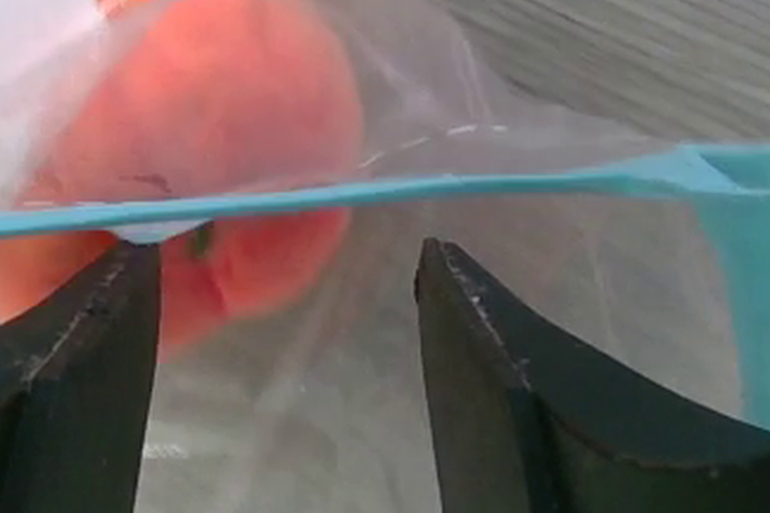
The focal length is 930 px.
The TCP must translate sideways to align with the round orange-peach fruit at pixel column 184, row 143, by 16 mm to the left.
